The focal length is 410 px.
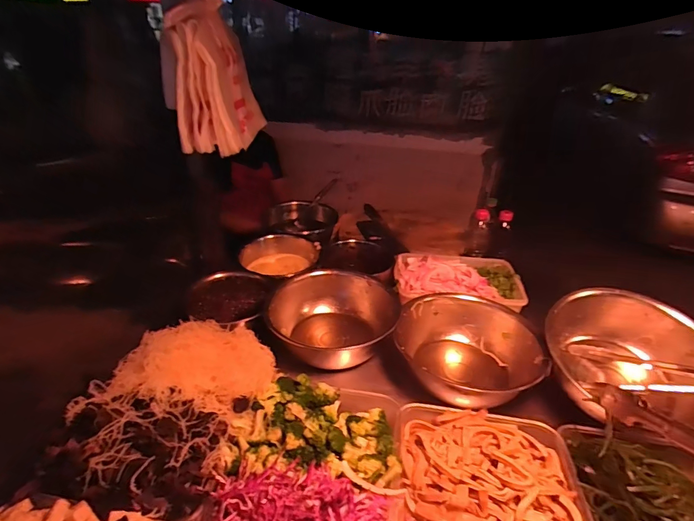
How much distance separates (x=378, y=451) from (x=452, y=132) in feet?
5.964

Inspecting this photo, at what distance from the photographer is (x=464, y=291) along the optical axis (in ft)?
3.289

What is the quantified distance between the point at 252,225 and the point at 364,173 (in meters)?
0.686

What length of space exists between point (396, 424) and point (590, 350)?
1.373 ft

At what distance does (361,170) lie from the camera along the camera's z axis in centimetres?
224.8

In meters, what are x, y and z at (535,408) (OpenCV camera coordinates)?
(0.355, 0.280, 0.786)

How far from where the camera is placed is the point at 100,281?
1107 mm

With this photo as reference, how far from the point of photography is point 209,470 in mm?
559

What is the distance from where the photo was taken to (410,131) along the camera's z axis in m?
2.130

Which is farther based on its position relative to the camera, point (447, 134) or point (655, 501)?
point (447, 134)

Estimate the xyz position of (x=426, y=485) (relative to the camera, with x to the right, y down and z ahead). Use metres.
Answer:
(0.115, 0.328, 0.599)

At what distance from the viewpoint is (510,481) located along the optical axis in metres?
0.567

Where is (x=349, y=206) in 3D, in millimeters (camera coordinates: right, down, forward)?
(14, -315, 2344)

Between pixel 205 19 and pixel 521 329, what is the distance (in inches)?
32.58

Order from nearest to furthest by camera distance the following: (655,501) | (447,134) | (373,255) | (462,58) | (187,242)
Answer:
(655,501) → (187,242) → (373,255) → (462,58) → (447,134)

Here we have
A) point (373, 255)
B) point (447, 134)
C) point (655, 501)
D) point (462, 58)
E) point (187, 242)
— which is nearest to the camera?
point (655, 501)

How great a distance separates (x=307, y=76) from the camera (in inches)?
89.61

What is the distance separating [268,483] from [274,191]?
1703 millimetres

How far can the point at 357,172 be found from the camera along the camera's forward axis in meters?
2.253

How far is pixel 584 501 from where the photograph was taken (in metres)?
0.567

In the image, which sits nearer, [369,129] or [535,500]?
[535,500]

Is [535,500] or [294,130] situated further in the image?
[294,130]

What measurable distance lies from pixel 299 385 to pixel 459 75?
1.771 meters
